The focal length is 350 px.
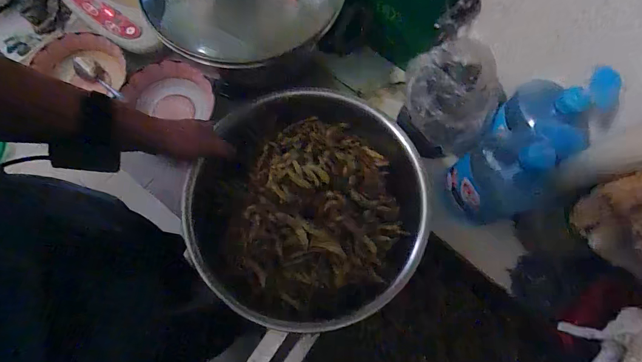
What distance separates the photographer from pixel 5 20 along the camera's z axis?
2.087 feet

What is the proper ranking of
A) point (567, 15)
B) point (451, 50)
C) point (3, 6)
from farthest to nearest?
point (3, 6), point (451, 50), point (567, 15)

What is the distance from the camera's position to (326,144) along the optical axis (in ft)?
1.78

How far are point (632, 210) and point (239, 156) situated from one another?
51.5 centimetres

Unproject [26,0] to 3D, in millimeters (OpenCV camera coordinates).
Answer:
(-542, -332, 638)

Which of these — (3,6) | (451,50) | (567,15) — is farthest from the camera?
(3,6)

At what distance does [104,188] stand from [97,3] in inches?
14.08

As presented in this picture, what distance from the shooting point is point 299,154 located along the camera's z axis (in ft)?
1.75

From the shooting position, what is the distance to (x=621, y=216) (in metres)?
0.44

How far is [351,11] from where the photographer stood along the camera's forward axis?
613 millimetres

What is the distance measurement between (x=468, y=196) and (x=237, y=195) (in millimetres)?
361

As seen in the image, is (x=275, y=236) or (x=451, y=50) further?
(x=451, y=50)

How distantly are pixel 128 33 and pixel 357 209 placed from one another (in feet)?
1.71

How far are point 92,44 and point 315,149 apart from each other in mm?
462

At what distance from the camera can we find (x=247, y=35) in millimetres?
642

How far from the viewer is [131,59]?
24.76 inches

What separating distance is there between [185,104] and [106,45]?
0.562 feet

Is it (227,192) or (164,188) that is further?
(164,188)

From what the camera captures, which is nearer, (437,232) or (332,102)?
(332,102)

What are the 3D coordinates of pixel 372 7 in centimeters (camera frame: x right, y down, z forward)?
(8.7, -29.6, 59.1)

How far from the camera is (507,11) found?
1.500 feet

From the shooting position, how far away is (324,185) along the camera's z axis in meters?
0.48

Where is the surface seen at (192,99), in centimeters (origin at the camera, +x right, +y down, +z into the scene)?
(-24.0, -15.1, 64.4)
